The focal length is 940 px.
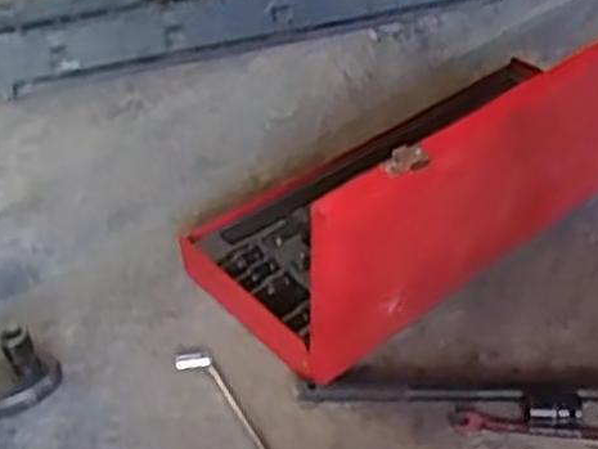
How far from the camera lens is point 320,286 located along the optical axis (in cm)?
63.8

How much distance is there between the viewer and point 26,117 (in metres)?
0.962

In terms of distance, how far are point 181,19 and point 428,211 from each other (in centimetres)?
47.1

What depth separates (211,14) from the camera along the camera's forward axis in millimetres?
1040

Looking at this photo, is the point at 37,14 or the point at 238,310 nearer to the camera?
the point at 238,310

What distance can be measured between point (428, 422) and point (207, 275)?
0.764 feet

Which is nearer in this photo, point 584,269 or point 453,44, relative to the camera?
point 584,269

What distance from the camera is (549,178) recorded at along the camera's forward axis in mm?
778

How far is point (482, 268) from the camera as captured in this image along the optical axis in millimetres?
810

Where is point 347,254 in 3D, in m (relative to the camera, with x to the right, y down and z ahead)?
(0.033, 0.020, 0.623)

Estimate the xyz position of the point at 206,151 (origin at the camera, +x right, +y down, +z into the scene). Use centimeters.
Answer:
(-9.2, -7.3, 96.1)

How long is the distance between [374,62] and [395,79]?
31 mm

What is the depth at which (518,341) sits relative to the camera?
0.770m

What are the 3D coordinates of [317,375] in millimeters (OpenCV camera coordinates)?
(14, 117, 723)

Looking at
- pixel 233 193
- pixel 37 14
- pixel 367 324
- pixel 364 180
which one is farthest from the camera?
pixel 37 14

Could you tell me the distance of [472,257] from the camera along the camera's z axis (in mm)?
776

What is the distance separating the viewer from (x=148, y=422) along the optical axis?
2.375 ft

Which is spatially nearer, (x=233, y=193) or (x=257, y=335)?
(x=257, y=335)

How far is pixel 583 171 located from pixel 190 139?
39.1 cm

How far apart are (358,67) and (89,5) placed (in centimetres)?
31.0

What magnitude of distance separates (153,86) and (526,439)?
0.541 m

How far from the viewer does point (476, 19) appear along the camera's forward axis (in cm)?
116.6

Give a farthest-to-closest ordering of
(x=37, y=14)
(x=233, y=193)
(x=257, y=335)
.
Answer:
(x=37, y=14) → (x=233, y=193) → (x=257, y=335)
